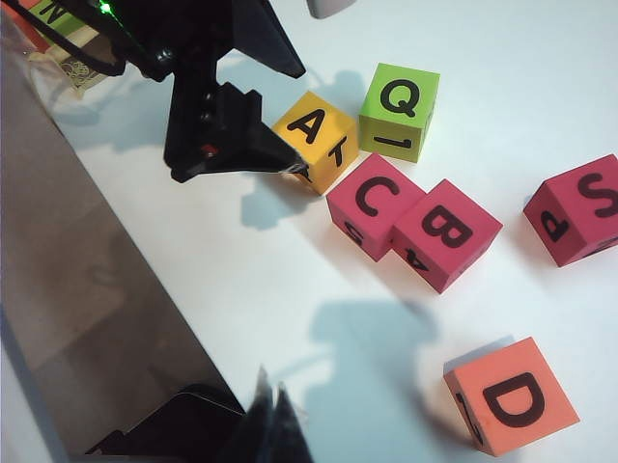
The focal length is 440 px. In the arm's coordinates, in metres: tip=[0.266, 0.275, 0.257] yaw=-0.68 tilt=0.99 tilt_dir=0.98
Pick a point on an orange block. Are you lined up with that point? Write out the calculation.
Orange block: pixel (507, 393)
Going straight down, the gripper lands at: (347, 423)
Offset right in the picture ≈ 0.096 m
Offset up in the picture ≈ 0.018 m
Picture right, in the arm's axes = (cos(yaw), sin(yaw)) = (cos(-0.68), sin(-0.68)) = (0.778, -0.629)
Picture up, in the arm's axes = (-sin(yaw), cos(yaw)) = (0.629, 0.778)
Move = offset right * picture right + offset up * picture up = 0.096 * (0.778, -0.629) + 0.018 * (0.629, 0.778) = (0.086, -0.046) m
Goal = tip + move = (0.266, 0.275) + (0.086, -0.046) = (0.352, 0.229) m
Length of the move = sqrt(0.086^2 + (-0.046)^2) = 0.098 m
Lined up (within 0.02 m)? 0.098 >= 0.02, so no
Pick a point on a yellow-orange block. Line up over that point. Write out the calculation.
Yellow-orange block: pixel (319, 129)
Going straight down, the gripper lands at: (347, 423)
Offset right in the picture ≈ -0.015 m
Offset up in the picture ≈ 0.206 m
Picture right, in the arm's axes = (cos(yaw), sin(yaw)) = (cos(-0.68), sin(-0.68)) = (0.778, -0.629)
Picture up, in the arm's axes = (-sin(yaw), cos(yaw)) = (0.629, 0.778)
Move = offset right * picture right + offset up * picture up = -0.015 * (0.778, -0.629) + 0.206 * (0.629, 0.778) = (0.118, 0.170) m
Goal = tip + move = (0.266, 0.275) + (0.118, 0.170) = (0.384, 0.445) m
Length of the move = sqrt(0.118^2 + 0.170^2) = 0.207 m
Lined up before the move (within 0.02 m)? 0.207 >= 0.02, so no
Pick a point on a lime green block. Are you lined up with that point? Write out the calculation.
Lime green block: pixel (400, 100)
Going straight down, the gripper lands at: (347, 423)
Offset right in the picture ≈ 0.048 m
Offset up in the picture ≈ 0.227 m
Picture right, in the arm's axes = (cos(yaw), sin(yaw)) = (cos(-0.68), sin(-0.68)) = (0.778, -0.629)
Picture up, in the arm's axes = (-sin(yaw), cos(yaw)) = (0.629, 0.778)
Move = offset right * picture right + offset up * picture up = 0.048 * (0.778, -0.629) + 0.227 * (0.629, 0.778) = (0.180, 0.146) m
Goal = tip + move = (0.266, 0.275) + (0.180, 0.146) = (0.446, 0.421) m
Length of the move = sqrt(0.180^2 + 0.146^2) = 0.232 m
Lined up (within 0.02 m)? 0.232 >= 0.02, so no
